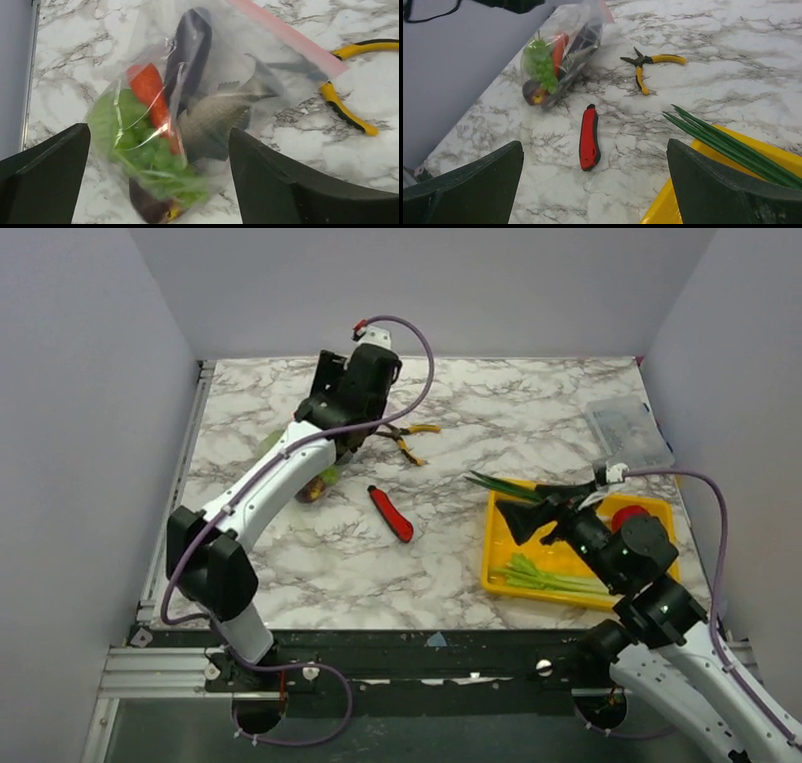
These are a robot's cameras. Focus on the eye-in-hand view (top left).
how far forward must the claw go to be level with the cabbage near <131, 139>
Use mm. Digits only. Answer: 78
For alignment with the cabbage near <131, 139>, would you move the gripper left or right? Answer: left
